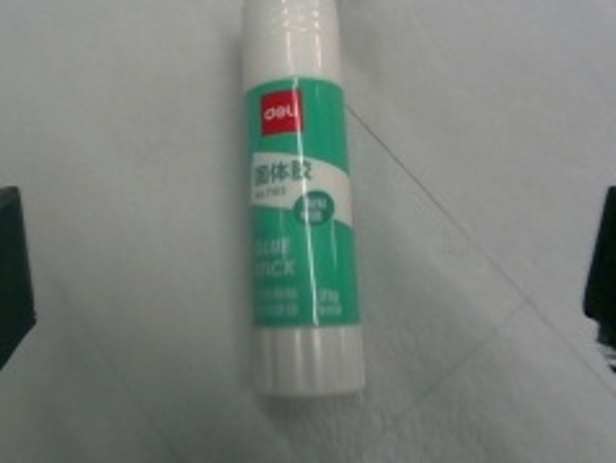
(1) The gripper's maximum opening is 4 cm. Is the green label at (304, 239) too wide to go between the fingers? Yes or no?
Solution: No
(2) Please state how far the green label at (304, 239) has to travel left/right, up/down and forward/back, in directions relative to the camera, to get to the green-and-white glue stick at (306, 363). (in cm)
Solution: 0.1 cm to the right, 2.8 cm down, 0.0 cm forward
